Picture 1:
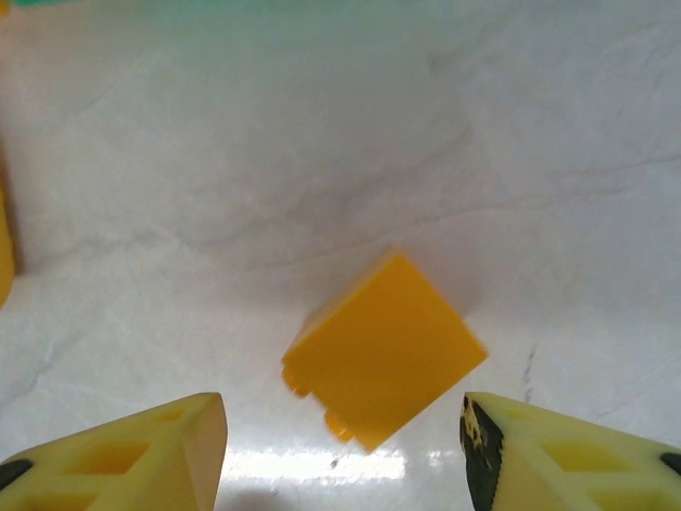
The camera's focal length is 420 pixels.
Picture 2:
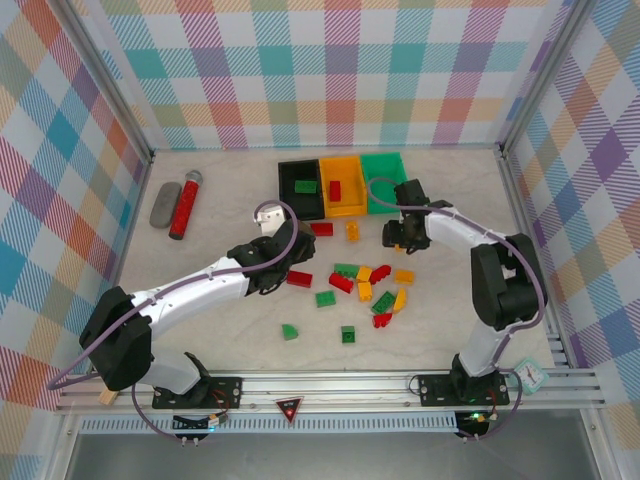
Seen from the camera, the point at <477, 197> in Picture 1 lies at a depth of 12.2 centimeters.
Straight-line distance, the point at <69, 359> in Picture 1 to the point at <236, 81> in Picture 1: 10.8 centimeters.
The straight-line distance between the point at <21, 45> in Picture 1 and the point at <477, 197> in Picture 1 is 14.9 centimeters.
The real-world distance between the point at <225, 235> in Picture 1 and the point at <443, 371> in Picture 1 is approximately 7.6 centimeters.
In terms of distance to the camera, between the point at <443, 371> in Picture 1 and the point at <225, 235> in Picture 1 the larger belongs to the point at <225, 235> in Picture 1.
